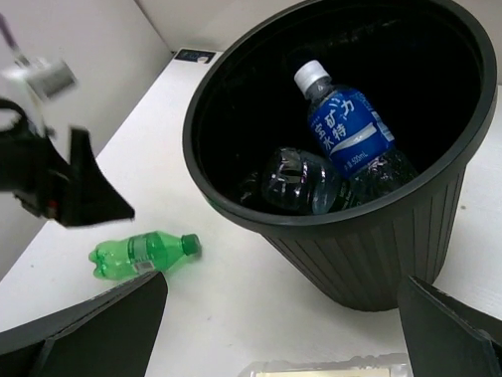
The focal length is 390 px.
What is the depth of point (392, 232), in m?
0.285
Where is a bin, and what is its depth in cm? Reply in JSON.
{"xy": [418, 55], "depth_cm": 34.9}
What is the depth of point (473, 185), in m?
0.522
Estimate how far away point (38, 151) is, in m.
0.391
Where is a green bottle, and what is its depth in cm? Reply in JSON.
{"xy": [134, 256], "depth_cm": 56.0}
